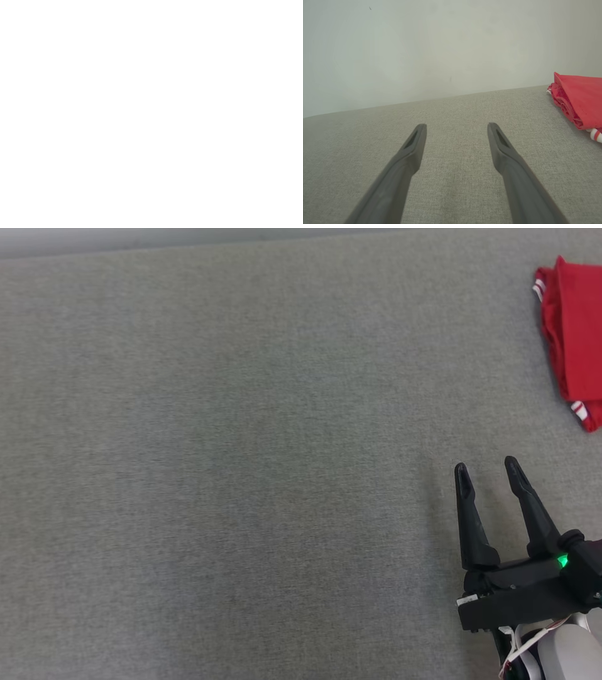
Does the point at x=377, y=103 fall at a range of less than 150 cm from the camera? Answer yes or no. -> yes
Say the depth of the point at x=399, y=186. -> 6.8 cm
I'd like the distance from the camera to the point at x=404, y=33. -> 48.5 cm
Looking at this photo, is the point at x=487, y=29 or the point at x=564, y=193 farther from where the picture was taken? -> the point at x=487, y=29
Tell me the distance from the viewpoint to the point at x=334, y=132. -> 32.8 cm
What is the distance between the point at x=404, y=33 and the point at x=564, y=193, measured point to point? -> 53.6 cm
